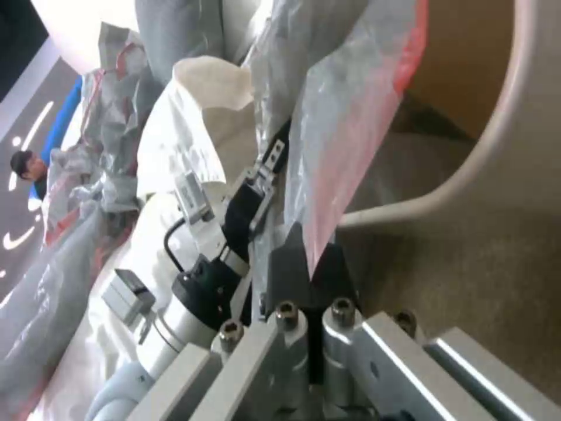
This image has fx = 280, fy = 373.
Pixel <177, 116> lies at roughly 18 in from the camera.
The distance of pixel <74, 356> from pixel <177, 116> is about 16 in.
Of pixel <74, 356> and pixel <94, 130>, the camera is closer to pixel <74, 356>.
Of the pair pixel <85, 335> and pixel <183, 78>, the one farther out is pixel <85, 335>.
